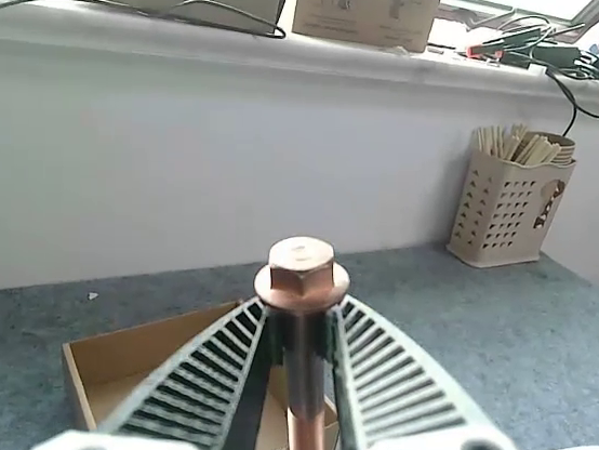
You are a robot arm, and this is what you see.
Need the farther of the white wall at pixel (175, 166) and the beige perforated holder at pixel (511, 203) from the camera. -> the beige perforated holder
If I'm looking through this camera, how far away is the smooth copper bolt at pixel (302, 279)? -> 3.8 in
What's the z-distance of point (145, 100) from the camera? -> 17.7 in
What is the distance between the white wall at pixel (175, 166) and the beige perforated holder at pixel (511, 203), measured point to point? -> 16.6 in
